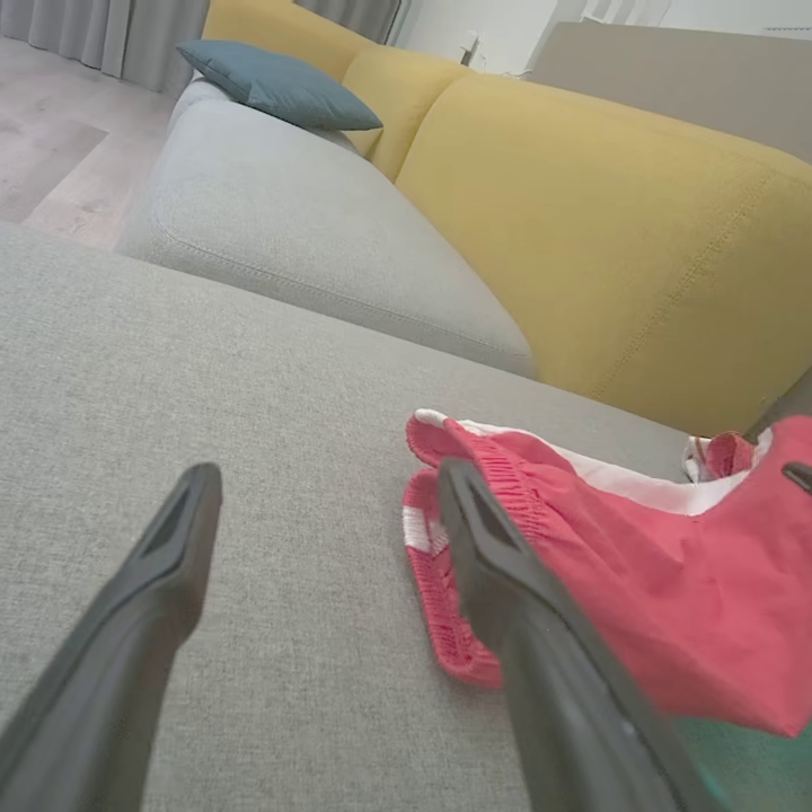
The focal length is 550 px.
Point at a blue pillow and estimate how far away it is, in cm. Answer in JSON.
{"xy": [281, 84], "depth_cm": 153.3}
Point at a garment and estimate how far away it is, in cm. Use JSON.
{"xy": [676, 587], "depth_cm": 23.5}
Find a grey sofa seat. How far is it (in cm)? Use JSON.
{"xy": [303, 224], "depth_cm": 70.0}
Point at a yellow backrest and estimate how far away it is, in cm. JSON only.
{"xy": [618, 224], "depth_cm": 74.4}
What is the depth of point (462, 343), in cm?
71.1
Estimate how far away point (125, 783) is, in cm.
6.1
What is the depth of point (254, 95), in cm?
147.0
